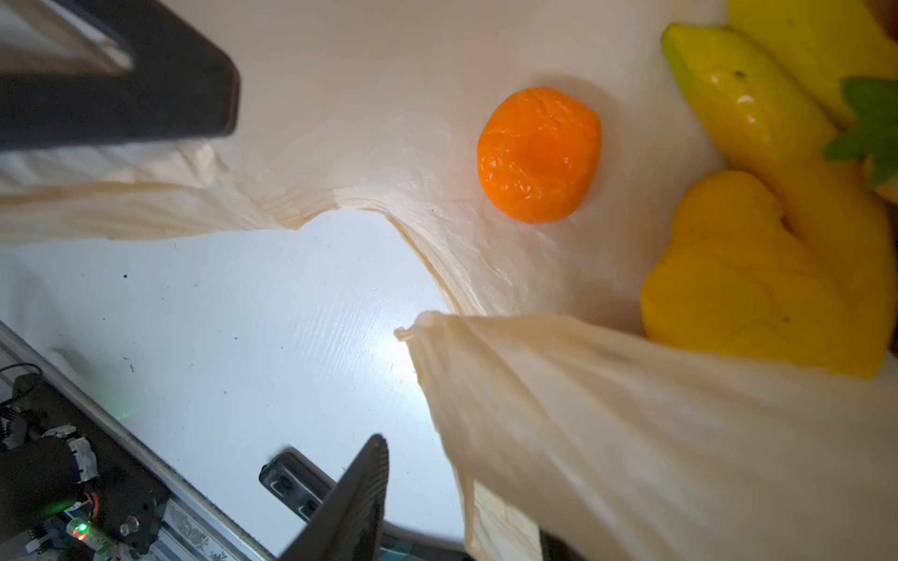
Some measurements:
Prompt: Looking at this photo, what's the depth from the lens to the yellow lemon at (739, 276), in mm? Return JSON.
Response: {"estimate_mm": 112}

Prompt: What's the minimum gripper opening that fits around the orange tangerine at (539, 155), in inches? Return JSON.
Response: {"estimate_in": 2.2}

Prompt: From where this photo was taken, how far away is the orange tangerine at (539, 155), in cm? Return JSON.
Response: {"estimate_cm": 14.4}

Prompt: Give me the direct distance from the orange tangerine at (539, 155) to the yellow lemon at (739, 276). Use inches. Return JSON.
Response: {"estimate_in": 3.4}

